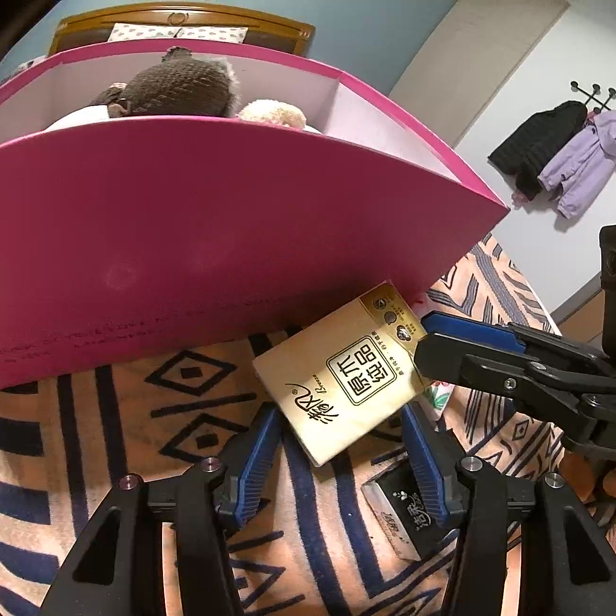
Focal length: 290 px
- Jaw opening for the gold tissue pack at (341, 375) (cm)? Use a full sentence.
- Side to side, the width of the gold tissue pack at (341, 375) is about 4.9 cm.
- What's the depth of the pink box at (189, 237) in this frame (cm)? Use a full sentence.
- The pink box at (189, 237) appears at a camera distance of 7.1 cm.
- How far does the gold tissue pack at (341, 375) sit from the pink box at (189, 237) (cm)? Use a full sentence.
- In the real scene, the pink box at (189, 237) and the gold tissue pack at (341, 375) are separated by 7.5 cm, point to point.
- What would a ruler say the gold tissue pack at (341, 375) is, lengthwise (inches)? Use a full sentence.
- Tip to tip, the gold tissue pack at (341, 375) measures about 2.7 in.
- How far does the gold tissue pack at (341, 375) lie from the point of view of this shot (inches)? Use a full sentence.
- The z-distance from the camera to the gold tissue pack at (341, 375) is 4.5 in.
